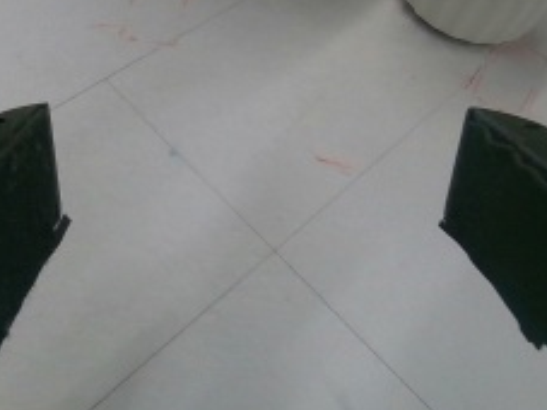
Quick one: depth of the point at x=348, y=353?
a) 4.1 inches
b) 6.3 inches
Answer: b
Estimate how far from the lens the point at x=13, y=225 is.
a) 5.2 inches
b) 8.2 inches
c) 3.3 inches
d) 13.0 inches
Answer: c
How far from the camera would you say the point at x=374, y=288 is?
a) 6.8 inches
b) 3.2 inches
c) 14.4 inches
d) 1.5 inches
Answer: a
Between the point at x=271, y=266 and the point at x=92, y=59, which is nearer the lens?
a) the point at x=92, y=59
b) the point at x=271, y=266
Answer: b
